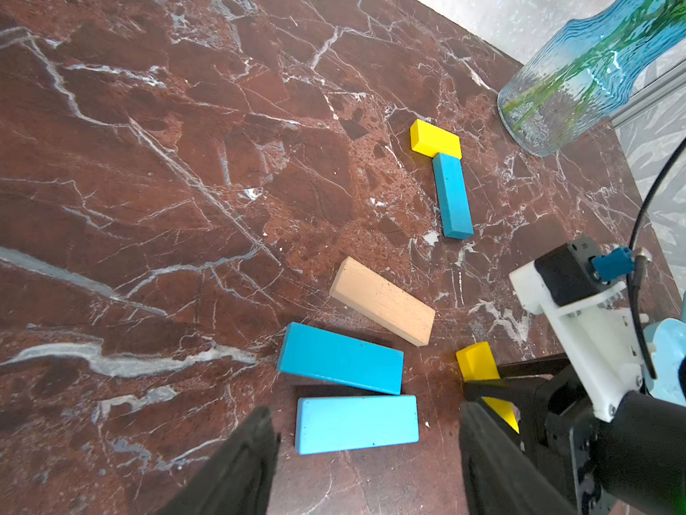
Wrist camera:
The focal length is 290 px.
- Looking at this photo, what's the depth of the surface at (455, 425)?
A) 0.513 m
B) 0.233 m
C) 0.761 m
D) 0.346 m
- B
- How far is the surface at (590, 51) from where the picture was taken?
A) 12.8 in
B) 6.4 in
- A
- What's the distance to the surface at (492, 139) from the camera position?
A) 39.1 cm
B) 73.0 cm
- A
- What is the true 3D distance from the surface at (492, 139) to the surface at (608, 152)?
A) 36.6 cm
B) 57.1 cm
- A
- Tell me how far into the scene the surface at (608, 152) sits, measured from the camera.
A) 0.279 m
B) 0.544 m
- B
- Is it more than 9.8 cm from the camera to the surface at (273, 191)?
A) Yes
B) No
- A
